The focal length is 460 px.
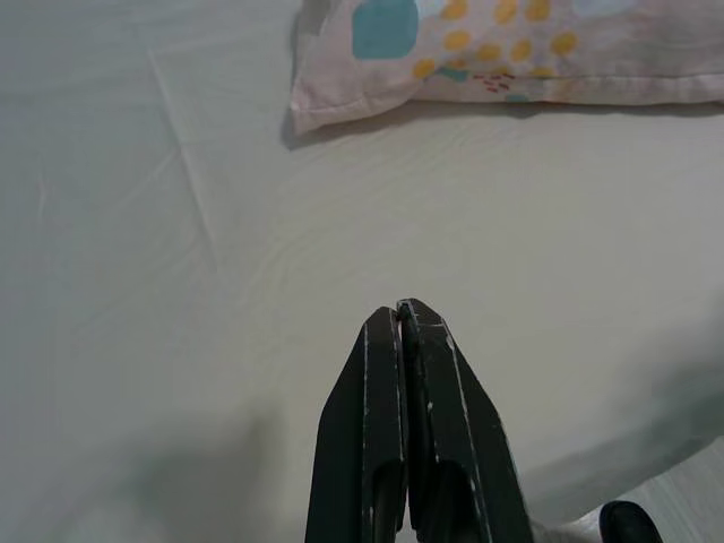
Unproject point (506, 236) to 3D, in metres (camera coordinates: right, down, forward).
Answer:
(0.101, -0.023, 0.327)

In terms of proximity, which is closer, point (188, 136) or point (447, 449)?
point (447, 449)

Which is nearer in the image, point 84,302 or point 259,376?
point 259,376

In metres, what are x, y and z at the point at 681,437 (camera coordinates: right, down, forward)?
(0.189, 0.100, 0.269)

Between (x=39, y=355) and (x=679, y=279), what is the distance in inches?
18.59

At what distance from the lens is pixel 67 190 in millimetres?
422

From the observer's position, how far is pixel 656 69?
305mm

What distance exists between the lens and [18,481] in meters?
0.318

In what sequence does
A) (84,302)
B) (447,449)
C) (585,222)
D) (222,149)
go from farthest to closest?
(222,149)
(84,302)
(585,222)
(447,449)

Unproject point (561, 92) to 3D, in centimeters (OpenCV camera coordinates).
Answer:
(14.1, -12.7, 32.6)

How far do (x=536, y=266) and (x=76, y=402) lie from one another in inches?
13.61

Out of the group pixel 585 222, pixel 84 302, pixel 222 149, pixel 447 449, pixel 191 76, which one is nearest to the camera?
pixel 447 449

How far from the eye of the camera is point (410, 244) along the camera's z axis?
1.105 ft

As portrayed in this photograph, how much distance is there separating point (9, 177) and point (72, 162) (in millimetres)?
68

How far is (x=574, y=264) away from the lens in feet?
1.029

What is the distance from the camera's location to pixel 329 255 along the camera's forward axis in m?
0.344

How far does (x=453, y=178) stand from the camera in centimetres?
35.0

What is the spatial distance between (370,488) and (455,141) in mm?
333

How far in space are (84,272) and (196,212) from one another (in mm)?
105

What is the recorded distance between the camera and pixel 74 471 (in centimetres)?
31.2

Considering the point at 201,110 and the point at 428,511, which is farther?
the point at 201,110

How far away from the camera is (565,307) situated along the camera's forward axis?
303 mm

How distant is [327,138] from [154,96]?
206 mm
